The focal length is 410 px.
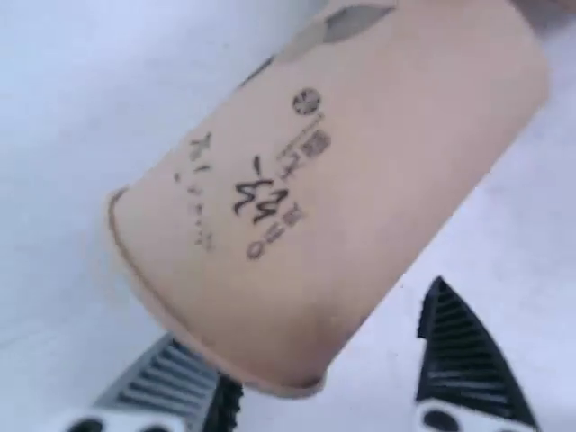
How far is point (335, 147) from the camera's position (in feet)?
0.281

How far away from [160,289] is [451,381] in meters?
0.065

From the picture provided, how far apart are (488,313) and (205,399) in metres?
0.131

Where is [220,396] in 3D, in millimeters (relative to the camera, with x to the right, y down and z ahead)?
(-13, 40, 89)

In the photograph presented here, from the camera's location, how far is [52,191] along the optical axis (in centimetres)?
12.5

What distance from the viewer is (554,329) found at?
18.0 centimetres

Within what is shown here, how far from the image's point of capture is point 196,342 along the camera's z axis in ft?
0.272

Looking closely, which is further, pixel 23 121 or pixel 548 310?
pixel 548 310

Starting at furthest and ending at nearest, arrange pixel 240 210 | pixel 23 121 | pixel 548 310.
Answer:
pixel 548 310
pixel 23 121
pixel 240 210

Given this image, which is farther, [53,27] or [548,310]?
[548,310]

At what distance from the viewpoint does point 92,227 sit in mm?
133

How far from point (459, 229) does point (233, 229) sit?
10.0 centimetres

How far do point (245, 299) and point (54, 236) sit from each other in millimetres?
83

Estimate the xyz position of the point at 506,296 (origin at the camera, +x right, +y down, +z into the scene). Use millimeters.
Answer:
(92, 35, 167)

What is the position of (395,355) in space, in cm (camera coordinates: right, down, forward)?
(5.1, 6.2, 17.8)

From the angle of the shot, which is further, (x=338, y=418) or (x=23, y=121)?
(x=338, y=418)

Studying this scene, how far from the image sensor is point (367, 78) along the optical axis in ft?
0.290

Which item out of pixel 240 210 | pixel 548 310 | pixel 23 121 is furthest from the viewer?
pixel 548 310

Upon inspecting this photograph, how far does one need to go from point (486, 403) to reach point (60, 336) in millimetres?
142

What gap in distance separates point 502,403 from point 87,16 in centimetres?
13.1

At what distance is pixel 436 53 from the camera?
9.1 centimetres

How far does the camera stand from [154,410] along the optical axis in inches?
3.29

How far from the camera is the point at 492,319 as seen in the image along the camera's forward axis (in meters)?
0.172
